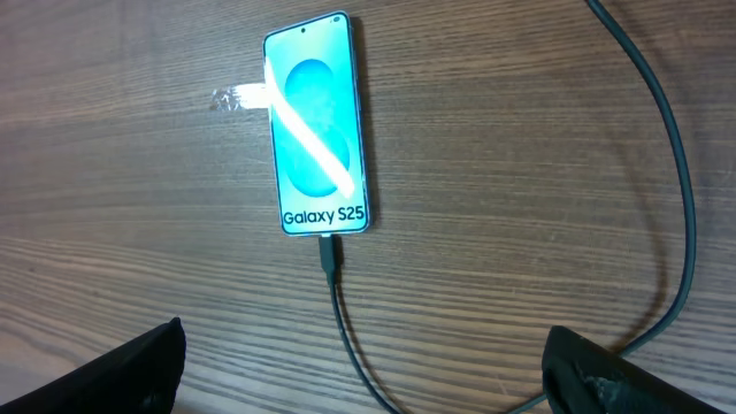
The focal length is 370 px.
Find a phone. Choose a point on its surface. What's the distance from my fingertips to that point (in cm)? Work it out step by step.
Where the fingertips would meet: pixel (363, 343), depth ≈ 9.5 cm
Phone: pixel (311, 73), depth ≈ 25.6 cm
Ahead = object depth − fingertip depth = 25.6 − 9.5 = 16.1 cm
Right of the fingertips ≈ -3.6 cm
Down from the fingertips ≈ -12.6 cm
Total distance = √(ahead² + right² + down²) = √(16.1² + (-3.6)² + (-12.6)²) = 20.8 cm
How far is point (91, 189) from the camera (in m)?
0.355
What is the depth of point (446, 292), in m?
0.238
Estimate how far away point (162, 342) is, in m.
0.085
